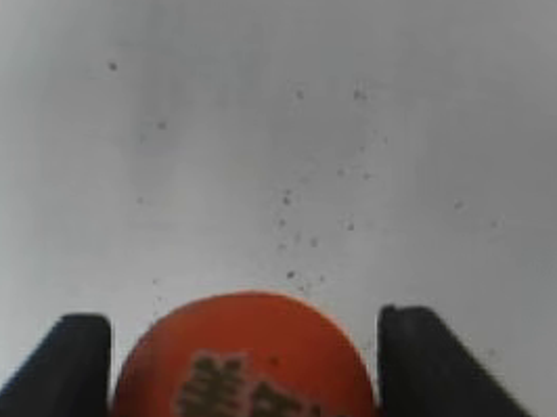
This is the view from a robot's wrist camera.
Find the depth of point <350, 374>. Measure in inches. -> 4.4 in.
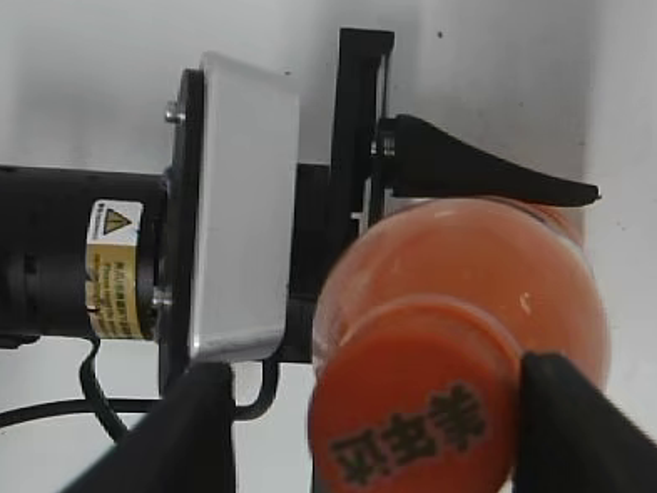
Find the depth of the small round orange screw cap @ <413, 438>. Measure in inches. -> 4.3 in.
